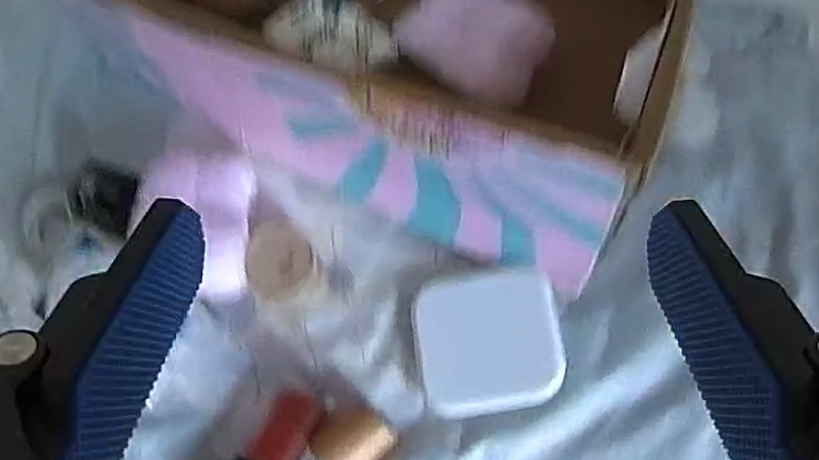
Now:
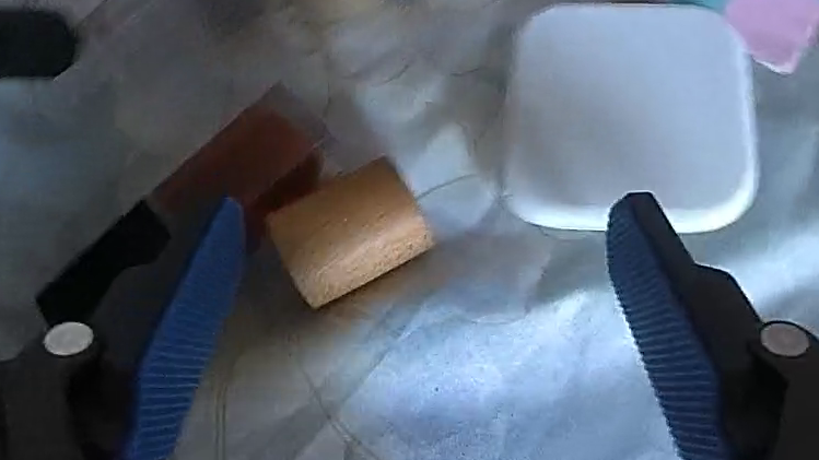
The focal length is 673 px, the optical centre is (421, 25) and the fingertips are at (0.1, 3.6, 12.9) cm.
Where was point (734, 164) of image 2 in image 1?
[551, 359]
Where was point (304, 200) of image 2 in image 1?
[325, 430]
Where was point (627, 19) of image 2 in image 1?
[476, 285]
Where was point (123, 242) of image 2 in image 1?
out of view
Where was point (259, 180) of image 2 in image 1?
[299, 429]
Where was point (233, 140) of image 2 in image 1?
[277, 412]
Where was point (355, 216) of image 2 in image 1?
[355, 433]
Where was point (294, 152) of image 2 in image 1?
[312, 408]
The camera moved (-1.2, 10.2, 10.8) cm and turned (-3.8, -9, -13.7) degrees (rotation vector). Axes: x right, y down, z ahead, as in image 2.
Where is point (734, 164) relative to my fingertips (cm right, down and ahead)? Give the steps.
Match in image 1: (551, 359)
Lens distortion: too large to triangulate
Depth by eye ≈ 14.7 cm
Right of the camera ≈ 7.5 cm
Down from the camera ≈ 3.3 cm
Offset = (right, down, depth) - fingertips = (7.5, 3.3, 14.7) - (0.1, 3.6, 12.9) = (7.4, -0.3, 1.8) cm
Would closing now pinch that exact spot? no
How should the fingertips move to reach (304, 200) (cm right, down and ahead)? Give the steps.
Match in image 1: (325, 430)
Lens distortion: too large to triangulate
Depth by eye ≈ 14.0 cm
Right of the camera ≈ -2.5 cm
Down from the camera ≈ 3.8 cm
Offset = (right, down, depth) - fingertips = (-2.5, 3.8, 14.0) - (0.1, 3.6, 12.9) = (-2.6, 0.2, 1.1) cm
Would closing now pinch that exact spot? maybe
